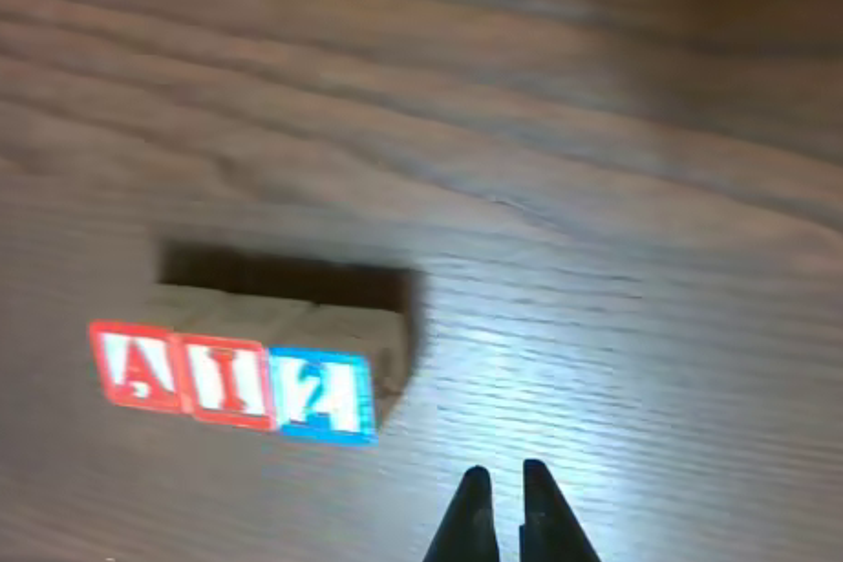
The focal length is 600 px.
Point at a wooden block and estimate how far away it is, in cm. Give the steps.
Location: (339, 363)
Edge pixels: (271, 369), (404, 379)
Span in the image = √((404 - 271)² + (379 - 369)²) = 133 px
Physical span ≈ 3.9 cm
Depth = focal length × physical span / span in the image = 600 × 3.9 / 133 = 17.6 cm
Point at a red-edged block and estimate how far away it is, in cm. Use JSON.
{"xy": [225, 361], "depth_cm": 17.0}
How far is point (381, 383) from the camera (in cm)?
17.2
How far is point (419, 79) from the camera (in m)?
0.159
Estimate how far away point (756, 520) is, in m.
0.186
